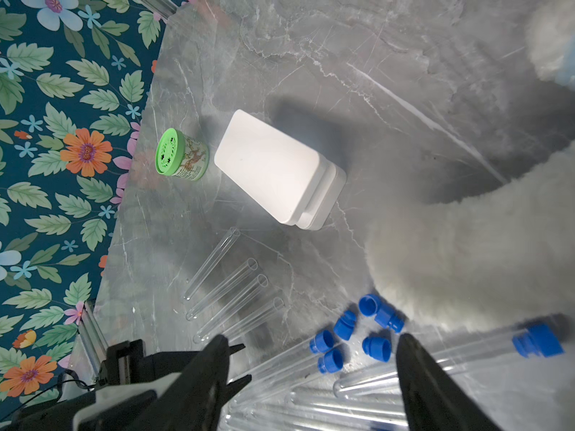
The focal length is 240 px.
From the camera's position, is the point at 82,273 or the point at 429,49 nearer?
the point at 429,49

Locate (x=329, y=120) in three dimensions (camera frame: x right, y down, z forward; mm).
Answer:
(47, -96, 259)

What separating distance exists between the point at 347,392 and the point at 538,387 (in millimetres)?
130

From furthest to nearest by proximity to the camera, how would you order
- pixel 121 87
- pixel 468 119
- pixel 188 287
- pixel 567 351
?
pixel 121 87
pixel 188 287
pixel 468 119
pixel 567 351

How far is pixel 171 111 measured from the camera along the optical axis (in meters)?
0.523

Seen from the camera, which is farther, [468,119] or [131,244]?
[131,244]

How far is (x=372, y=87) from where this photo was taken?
232mm

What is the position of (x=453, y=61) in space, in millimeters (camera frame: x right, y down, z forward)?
(138, -119, 188)

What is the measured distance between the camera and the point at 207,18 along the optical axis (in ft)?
1.584

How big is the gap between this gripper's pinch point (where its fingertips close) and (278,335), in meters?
0.182

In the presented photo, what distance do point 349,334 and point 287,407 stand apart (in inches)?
4.06

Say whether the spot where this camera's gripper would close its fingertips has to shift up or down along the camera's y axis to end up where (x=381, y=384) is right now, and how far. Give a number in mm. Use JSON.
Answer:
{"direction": "down", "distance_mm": 78}

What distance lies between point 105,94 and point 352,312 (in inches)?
28.18

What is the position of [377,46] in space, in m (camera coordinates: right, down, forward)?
(0.092, -0.158, 0.234)

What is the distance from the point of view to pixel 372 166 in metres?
0.220

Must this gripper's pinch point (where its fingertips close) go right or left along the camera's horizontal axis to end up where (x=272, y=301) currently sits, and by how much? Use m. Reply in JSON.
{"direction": "left", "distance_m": 0.023}

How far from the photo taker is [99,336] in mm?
580

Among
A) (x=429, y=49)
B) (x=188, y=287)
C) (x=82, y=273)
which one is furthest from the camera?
(x=82, y=273)

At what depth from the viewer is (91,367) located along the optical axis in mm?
582

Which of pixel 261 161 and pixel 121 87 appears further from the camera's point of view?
pixel 121 87

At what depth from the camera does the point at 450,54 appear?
190 mm

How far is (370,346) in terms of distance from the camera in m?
0.190

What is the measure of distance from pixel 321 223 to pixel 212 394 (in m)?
0.176

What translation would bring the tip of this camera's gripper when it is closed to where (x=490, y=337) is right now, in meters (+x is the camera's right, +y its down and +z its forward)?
(0.126, 0.027, 0.056)

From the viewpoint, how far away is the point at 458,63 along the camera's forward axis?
185 millimetres

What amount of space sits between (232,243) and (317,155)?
0.185 meters

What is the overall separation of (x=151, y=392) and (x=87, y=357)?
56.3 centimetres
